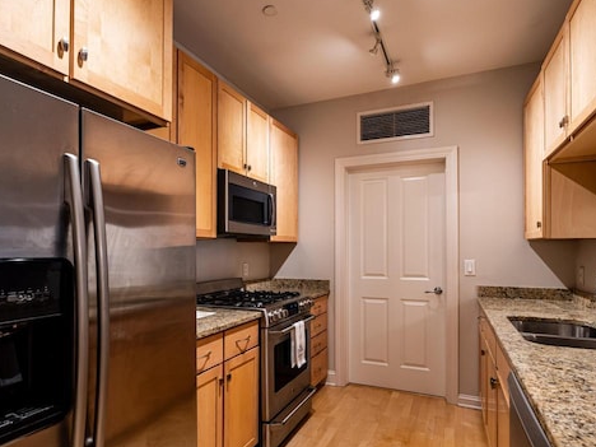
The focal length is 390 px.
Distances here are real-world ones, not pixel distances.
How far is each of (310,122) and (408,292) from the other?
6.08 feet

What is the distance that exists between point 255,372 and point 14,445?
1.53 m

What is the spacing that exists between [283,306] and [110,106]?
159 centimetres

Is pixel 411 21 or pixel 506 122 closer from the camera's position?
pixel 411 21

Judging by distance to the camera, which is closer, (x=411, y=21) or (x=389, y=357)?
(x=411, y=21)

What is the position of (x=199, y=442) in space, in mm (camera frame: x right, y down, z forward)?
(-475, 1053, 1793)

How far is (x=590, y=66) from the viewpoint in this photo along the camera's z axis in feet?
5.33

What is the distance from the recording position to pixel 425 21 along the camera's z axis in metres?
2.52

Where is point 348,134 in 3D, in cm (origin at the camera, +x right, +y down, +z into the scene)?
(46, -83, 372)

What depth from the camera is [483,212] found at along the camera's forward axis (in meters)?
3.25

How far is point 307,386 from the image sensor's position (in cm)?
293

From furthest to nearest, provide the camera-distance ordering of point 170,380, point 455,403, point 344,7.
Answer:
point 455,403 > point 344,7 > point 170,380

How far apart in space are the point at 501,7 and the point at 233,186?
193 centimetres

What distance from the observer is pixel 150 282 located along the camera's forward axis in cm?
125

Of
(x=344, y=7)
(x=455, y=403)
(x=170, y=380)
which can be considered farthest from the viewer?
(x=455, y=403)

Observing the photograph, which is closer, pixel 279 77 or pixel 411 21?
pixel 411 21

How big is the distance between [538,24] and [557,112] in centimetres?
84

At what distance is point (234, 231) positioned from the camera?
101 inches

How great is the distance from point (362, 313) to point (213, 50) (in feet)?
8.45

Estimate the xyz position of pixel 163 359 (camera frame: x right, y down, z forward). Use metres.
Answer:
(-0.47, 0.47, 1.30)

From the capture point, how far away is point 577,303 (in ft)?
9.22

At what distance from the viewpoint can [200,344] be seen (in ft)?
5.78

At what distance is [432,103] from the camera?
11.2 feet
